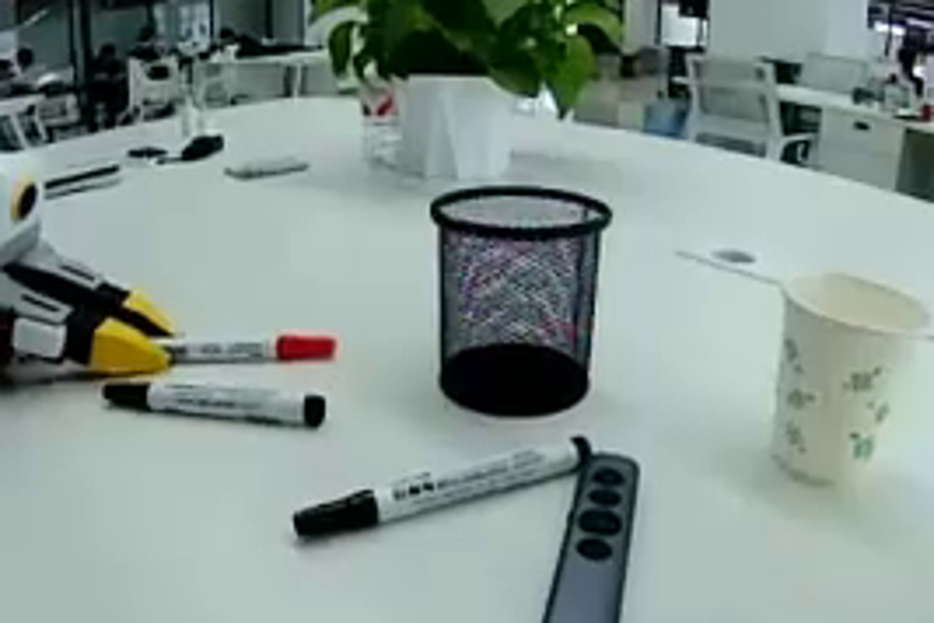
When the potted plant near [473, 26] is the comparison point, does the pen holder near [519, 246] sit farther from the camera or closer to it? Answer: Closer.
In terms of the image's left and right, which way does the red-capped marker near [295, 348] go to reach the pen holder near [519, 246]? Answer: Right.
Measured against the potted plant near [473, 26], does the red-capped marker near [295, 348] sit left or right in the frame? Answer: Left.
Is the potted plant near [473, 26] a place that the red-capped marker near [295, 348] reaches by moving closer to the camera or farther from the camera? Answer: Farther.
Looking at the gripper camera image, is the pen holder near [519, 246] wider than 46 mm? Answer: Yes.
